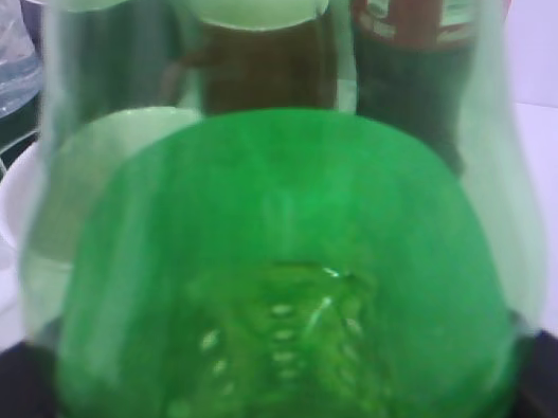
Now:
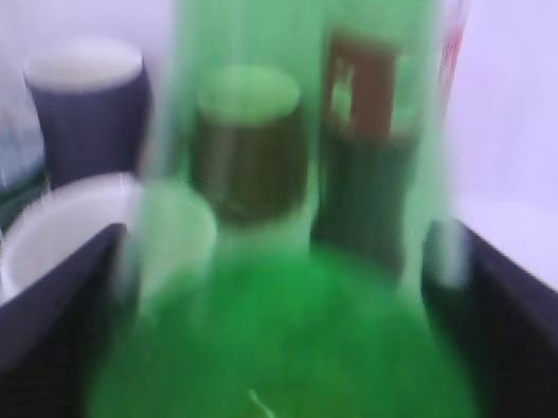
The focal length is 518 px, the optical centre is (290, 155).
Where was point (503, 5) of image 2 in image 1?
out of view
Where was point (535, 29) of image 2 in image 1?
out of view
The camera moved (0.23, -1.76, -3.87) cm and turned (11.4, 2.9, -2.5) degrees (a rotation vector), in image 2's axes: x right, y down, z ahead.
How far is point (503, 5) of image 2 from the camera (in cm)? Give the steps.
In image 1: out of view, so can't triangulate
Depth by eye ≈ 41.0 cm
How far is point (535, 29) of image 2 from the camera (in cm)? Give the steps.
In image 1: out of view, so can't triangulate
Depth by eye ≈ 41.3 cm
